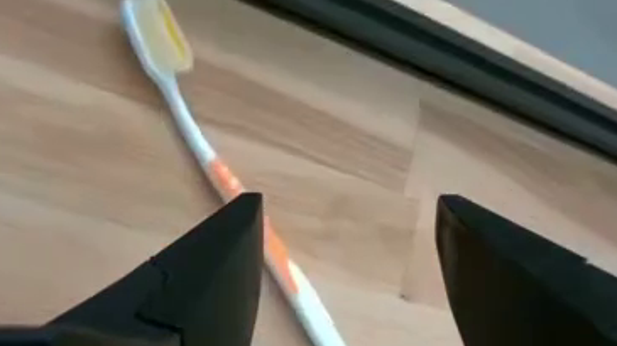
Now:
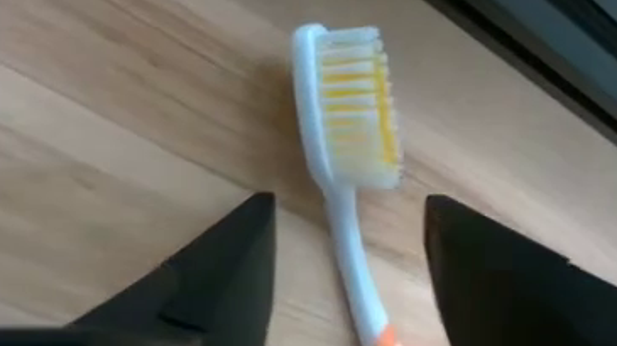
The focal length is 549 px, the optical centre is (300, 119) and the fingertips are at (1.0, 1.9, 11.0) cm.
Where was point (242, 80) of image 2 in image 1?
[100, 36]
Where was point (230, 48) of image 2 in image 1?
[89, 21]
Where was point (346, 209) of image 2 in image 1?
[174, 93]
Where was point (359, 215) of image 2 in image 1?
[180, 93]
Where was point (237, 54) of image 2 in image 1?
[94, 24]
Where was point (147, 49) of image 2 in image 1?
[45, 26]
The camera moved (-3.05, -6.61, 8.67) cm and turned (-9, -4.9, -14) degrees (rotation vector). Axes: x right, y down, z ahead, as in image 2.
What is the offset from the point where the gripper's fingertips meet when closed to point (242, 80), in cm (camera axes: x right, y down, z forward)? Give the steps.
Match in image 1: (100, 36)
Lens distortion: small
Without the rotation = (100, 36) rotated by (9, 4.9, 14) degrees = (181, -93)
Shift in y = -93 − 80 = -173 px
Pixels from centre = -93 − 119 = -212 px
Depth = (focal length × move down − pixels from centre × move ahead) / shift = (549 × (-6.61) − (-212) × 8.67) / (-173) = (-3628.89 − (-1838.04)) / (-173) = -1790.85 / (-173) = 10.4 cm
Right of the camera = (x − centre x) × depth / focal length = (242 − 300) × 10.4 / 549 = -1.1 cm
Down from the camera = (y − centre y) × depth / focal length = (80 − 119) × 10.4 / 549 = -0.7 cm
Offset = (right, down, depth) − fingertips = (-1.1, -0.7, 10.4) − (1.0, 1.9, 11.0) = (-2.1, -2.6, -0.6) cm
If I closed now, would that point be between the fingertips? no
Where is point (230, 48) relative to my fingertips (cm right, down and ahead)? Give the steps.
Match in image 1: (89, 21)
Lens distortion: small
Without the rotation = (89, 21) rotated by (9, 4.9, 14) degrees = (173, -111)
Shift in y = -111 − 48 = -159 px
Pixels from centre = -111 − 119 = -230 px
Depth = (focal length × move down − pixels from centre × move ahead) / shift = (549 × (-6.61) − (-230) × 8.67) / (-159) = (-3628.89 − (-1994.1)) / (-159) = -1634.79 / (-159) = 10.3 cm
Right of the camera = (x − centre x) × depth / focal length = (230 − 300) × 10.3 / 549 = -1.3 cm
Down from the camera = (y − centre y) × depth / focal length = (48 − 119) × 10.3 / 549 = -1.3 cm
Offset = (right, down, depth) − fingertips = (-1.3, -1.3, 10.3) − (1.0, 1.9, 11.0) = (-2.3, -3.2, -0.7) cm
If I closed now, would that point be between the fingertips? no
